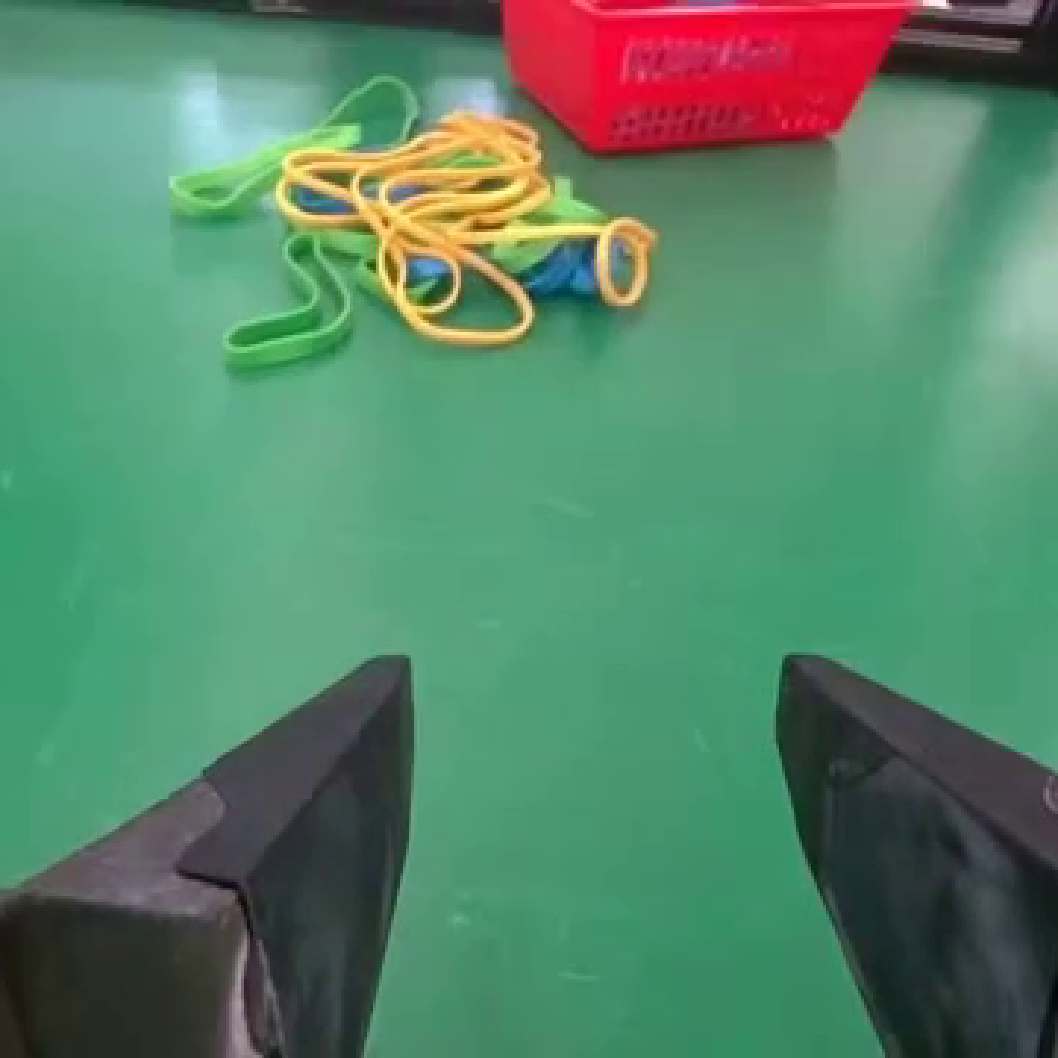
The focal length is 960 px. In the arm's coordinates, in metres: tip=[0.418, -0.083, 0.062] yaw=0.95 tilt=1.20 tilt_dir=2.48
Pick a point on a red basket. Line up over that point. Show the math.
Red basket: pixel (680, 74)
Where the gripper would land: (533, 956)
Gap right in the image ≈ 0.058 m
Gap up in the image ≈ 0.326 m
Image right, in the arm's axes = (cos(yaw), sin(yaw)) = (cos(0.95), sin(0.95)) = (0.582, 0.813)
Image up, in the arm's axes = (-sin(yaw), cos(yaw)) = (-0.813, 0.582)
Move = gap right × image right + gap up × image up = 0.058 × (0.582, 0.813) + 0.326 × (-0.813, 0.582) = (-0.231, 0.237) m
Target = tip + move = (0.418, -0.083) + (-0.231, 0.237) = (0.187, 0.154) m
Distance to move = √((-0.231)² + 0.237²) = 0.331 m
Lined up before moving (within 0.02 m)? 0.331 ≥ 0.02, so no
